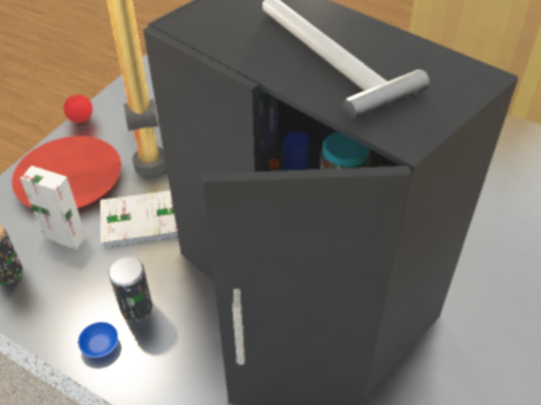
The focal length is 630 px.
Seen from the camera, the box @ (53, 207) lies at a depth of 124.4cm.
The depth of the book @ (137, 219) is 136.4cm.
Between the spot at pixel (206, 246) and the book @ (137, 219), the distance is 23.8cm.
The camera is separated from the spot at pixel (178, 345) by 116.7cm.
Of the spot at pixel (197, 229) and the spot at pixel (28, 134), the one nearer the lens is the spot at pixel (197, 229).
